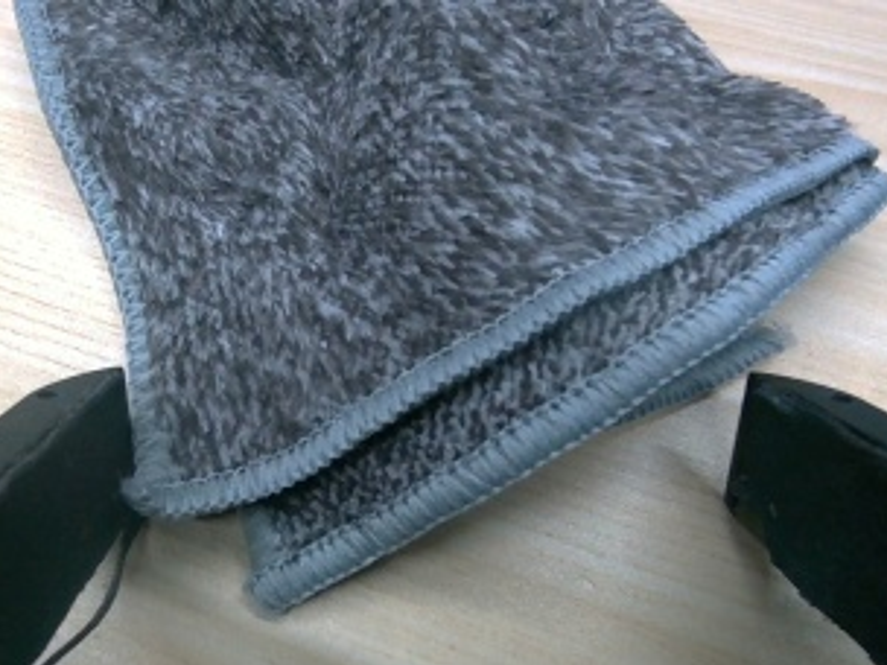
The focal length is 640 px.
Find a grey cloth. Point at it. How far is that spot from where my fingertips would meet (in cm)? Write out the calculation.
Where the fingertips would meet: pixel (425, 386), depth ≈ 11.2 cm
Grey cloth: pixel (415, 220), depth ≈ 9.3 cm
Forward = object depth - fingertip depth = 9.3 - 11.2 = -1.9 cm
Right of the fingertips ≈ -0.3 cm
Down from the fingertips ≈ -2.5 cm
Total distance = sqrt(forward^2 + right^2 + down^2) = sqrt((-1.9)^2 + (-0.3)^2 + (-2.5)^2) = 3.2 cm
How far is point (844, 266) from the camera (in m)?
0.120
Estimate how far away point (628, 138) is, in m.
0.092
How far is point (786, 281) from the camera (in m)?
0.088
